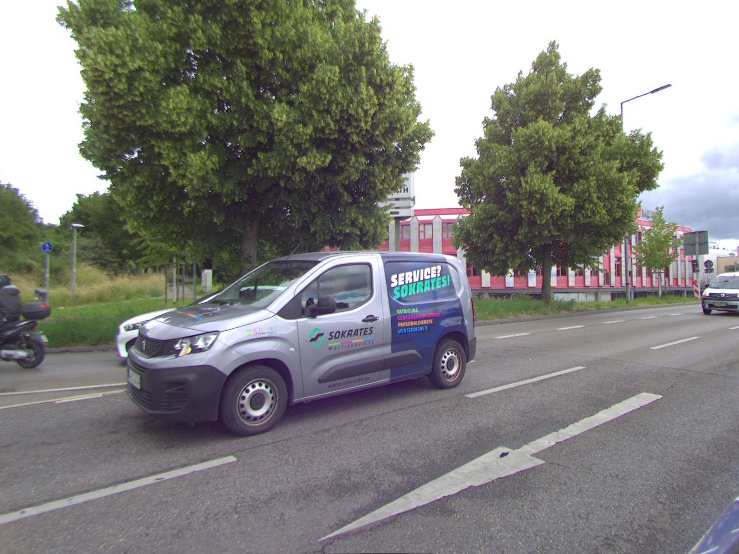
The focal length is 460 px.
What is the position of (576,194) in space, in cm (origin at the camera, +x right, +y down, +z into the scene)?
(858, -331, 1874)

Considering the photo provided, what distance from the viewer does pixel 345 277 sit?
5.65 metres

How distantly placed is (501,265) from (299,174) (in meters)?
12.7

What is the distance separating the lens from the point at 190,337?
14.2ft

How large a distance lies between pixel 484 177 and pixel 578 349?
1391 centimetres

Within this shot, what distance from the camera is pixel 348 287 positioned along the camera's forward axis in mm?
5671

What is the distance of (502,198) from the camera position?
21386 mm

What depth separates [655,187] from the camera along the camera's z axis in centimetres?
2065

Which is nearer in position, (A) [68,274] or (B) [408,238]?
(A) [68,274]

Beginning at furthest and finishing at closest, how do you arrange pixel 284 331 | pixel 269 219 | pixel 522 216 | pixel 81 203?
pixel 81 203, pixel 522 216, pixel 269 219, pixel 284 331

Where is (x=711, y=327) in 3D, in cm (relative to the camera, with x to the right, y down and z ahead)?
(974, 138, 1281)

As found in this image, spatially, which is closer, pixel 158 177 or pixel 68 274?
pixel 158 177

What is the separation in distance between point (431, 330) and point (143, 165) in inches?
397

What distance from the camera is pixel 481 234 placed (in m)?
20.9

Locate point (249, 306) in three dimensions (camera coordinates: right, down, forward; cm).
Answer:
(-119, 29, 463)

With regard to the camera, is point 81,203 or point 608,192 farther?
point 81,203

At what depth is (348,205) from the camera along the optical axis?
43.4 feet

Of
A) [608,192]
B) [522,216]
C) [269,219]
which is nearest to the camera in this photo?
[269,219]

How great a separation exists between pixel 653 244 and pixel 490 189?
15.8 metres

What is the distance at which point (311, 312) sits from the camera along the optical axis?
4.80 meters

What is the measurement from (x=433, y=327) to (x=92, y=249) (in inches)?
1478

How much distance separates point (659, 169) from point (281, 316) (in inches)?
835

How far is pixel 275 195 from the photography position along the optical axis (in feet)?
42.3
